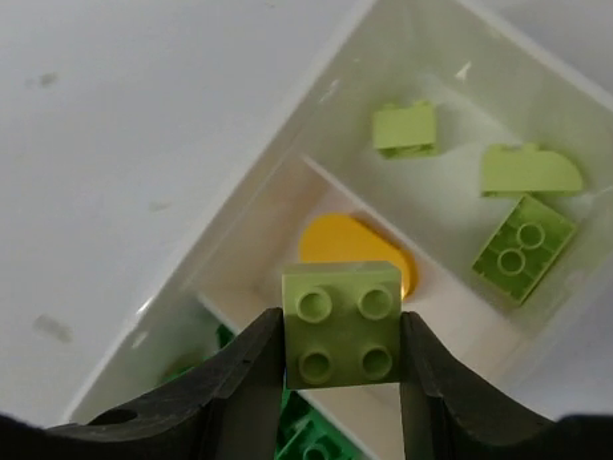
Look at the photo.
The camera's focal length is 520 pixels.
Against the green lego @ (x=527, y=243), is the green brick @ (x=402, y=130) positioned right or left in this shot?
Left
Looking at the gripper camera image, is the green lego @ (x=527, y=243) wider than 0.5 in?
Yep
The green brick @ (x=402, y=130) wider than 2 in?
Nope
vertically in the picture, does the green lego @ (x=527, y=243) go down or up to reach the green brick @ (x=402, y=130)?
Up
